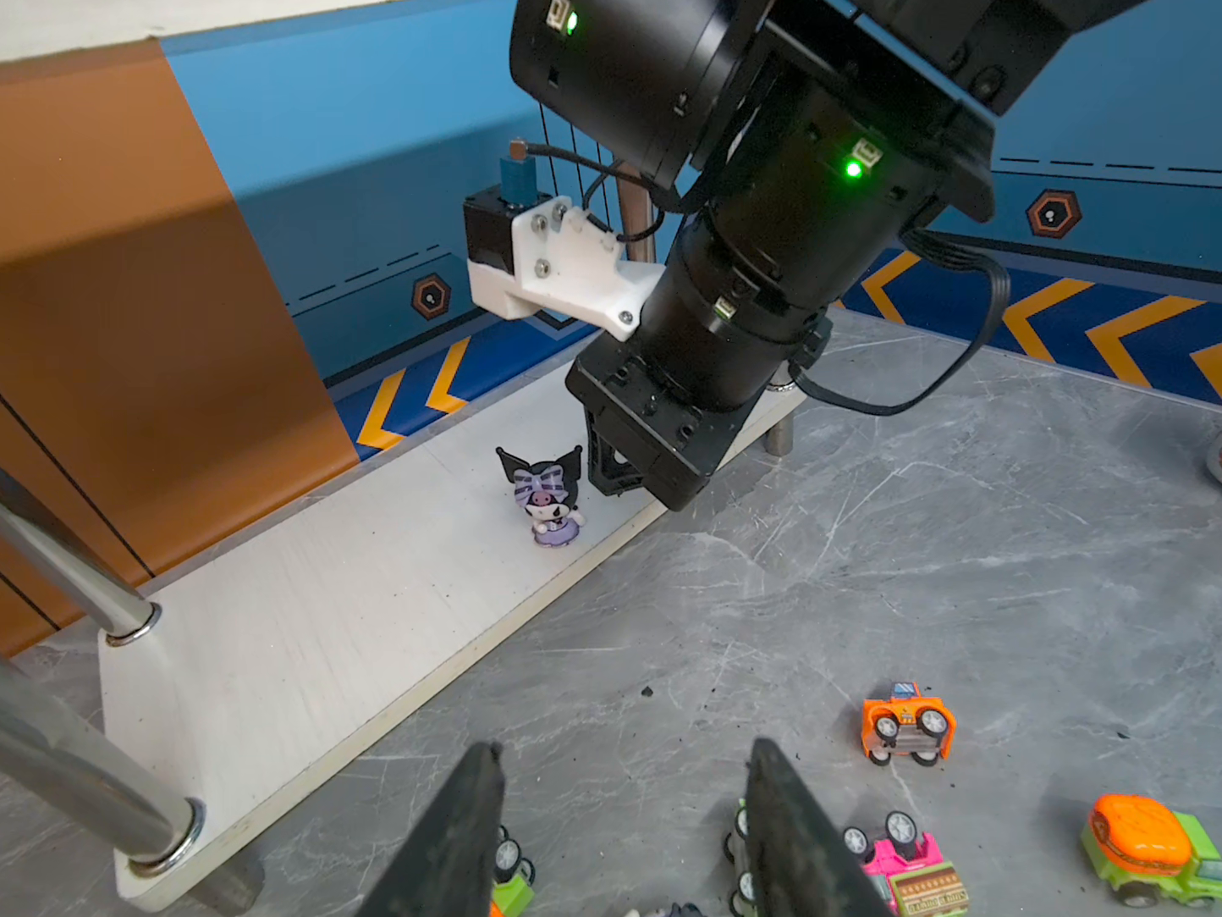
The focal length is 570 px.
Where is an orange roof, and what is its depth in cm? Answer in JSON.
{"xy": [1141, 832], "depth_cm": 23.9}
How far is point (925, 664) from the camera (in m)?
0.345
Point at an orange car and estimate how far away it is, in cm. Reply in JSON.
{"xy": [909, 723], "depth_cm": 29.3}
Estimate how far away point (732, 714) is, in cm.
33.7
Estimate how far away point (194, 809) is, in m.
0.267
